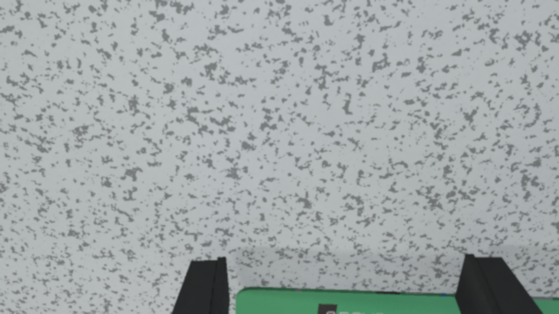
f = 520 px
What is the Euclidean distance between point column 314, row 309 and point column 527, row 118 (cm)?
Roughly 5.1 cm.
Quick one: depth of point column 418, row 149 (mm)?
Depth: 80 mm.
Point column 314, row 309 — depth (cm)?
Roughly 10.0 cm from the viewpoint.
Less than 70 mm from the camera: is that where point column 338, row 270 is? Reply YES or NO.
NO.
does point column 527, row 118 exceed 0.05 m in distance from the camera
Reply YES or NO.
YES.
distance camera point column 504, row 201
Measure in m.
0.085 m, roughly.
